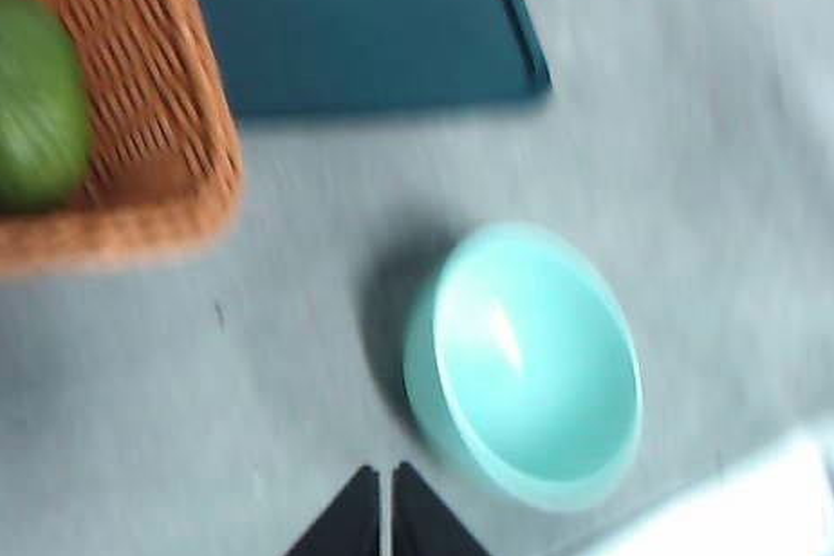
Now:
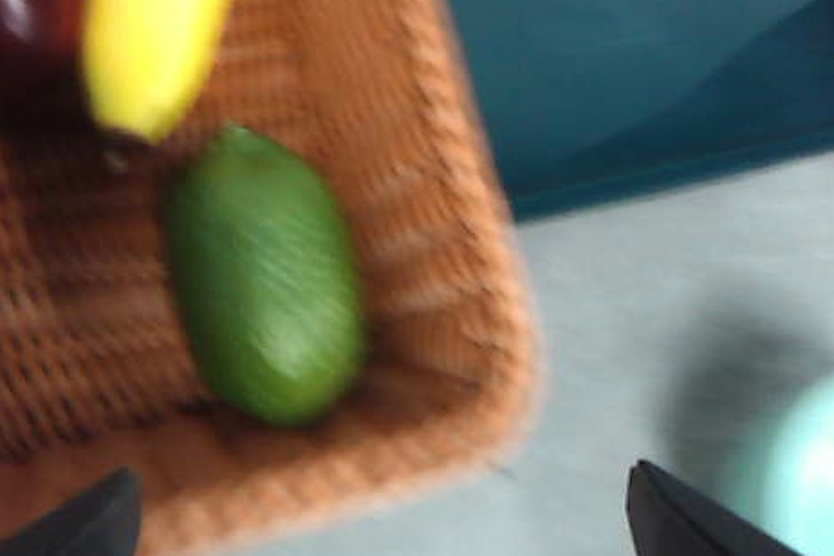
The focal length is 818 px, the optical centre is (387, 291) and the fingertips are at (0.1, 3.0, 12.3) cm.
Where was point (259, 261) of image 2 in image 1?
out of view
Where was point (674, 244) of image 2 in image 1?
[375, 158]
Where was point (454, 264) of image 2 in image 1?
[178, 99]
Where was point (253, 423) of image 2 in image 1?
out of view
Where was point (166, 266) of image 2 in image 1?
out of view
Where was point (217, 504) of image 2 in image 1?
out of view
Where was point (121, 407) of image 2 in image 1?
out of view
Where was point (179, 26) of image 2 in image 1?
out of view
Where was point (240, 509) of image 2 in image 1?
out of view
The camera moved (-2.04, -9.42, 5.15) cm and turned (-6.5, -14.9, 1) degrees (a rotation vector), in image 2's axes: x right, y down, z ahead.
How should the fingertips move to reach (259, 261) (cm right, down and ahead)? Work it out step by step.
In image 1: out of view, so can't triangulate
Depth by eye ≈ 22.8 cm
Right of the camera = (x − centre x) × depth ÷ focal length = (259 − 387) × 22.8 ÷ 818 = -3.6 cm
Down from the camera = (y − centre y) × depth ÷ focal length = (261 − 291) × 22.8 ÷ 818 = -0.8 cm
From the fingertips = (right, down, depth) − fingertips = (-3.6, -0.8, 22.8) − (0.1, 3.0, 12.3) = (-3.7, -3.8, 10.5) cm
Between the fingers? no
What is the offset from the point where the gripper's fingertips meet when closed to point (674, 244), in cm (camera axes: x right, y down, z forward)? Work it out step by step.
In image 1: (375, 158)
Lens distortion: small
Corrected for the turn = (375, 158) rotated by (6.5, 14.9, -1) degrees = (591, 53)
Disparity in y = 53 − 244 = -191 px
Pixels from centre = 53 − 291 = -238 px
Depth = (focal length × move down − pixels from centre × move ahead) ÷ disparity = (818 × (-9.42) − (-238) × 5.15) ÷ (-191) = (-7705.56 − (-1225.7)) ÷ (-191) = -6479.86 ÷ (-191) = 33.9 cm
Right of the camera = (x − centre x) × depth ÷ focal length = (674 − 387) × 33.9 ÷ 818 = 11.9 cm
Down from the camera = (y − centre y) × depth ÷ focal length = (244 − 291) × 33.9 ÷ 818 = -1.9 cm
From the fingertips = (right, down, depth) − fingertips = (11.9, -1.9, 33.9) − (0.1, 3.0, 12.3) = (11.8, -4.9, 21.6) cm
Between the fingers? no
